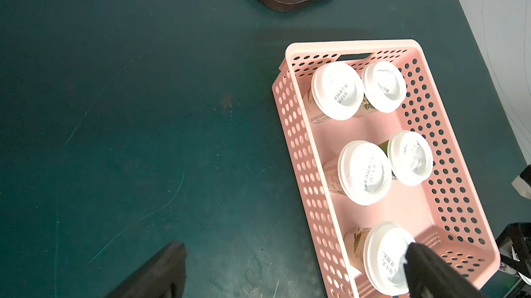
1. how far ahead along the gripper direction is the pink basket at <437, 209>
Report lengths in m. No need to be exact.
Still 0.23 m.
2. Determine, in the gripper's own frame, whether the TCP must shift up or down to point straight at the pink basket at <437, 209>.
In the gripper's own frame, pointing straight at the pink basket at <437, 209> requires the gripper to move down.
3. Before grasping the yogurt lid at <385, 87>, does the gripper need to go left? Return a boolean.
False
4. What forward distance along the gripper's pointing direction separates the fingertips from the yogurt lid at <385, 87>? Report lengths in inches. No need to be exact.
10 in in the pointing direction.
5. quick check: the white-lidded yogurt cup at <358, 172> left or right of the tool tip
Going by the photo, right.
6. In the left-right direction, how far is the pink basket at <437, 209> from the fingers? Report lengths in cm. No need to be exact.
Roughly 24 cm to the right for the pink basket at <437, 209>.
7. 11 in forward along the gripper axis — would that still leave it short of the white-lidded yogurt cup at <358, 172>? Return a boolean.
False
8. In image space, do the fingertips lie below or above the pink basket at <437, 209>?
In the photo, the fingertips are below the pink basket at <437, 209>.
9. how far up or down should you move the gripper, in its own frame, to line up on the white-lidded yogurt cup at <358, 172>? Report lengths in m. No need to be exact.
The gripper's vertical error to the white-lidded yogurt cup at <358, 172>, expressed in its own frame, is 0.08 m down.
